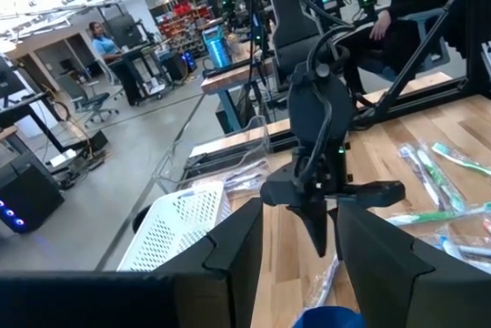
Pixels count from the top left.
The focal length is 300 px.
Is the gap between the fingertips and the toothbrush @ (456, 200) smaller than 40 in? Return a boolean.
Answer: true
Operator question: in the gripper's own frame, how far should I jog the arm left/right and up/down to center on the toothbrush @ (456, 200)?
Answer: 10.1 in right, 5.5 in down
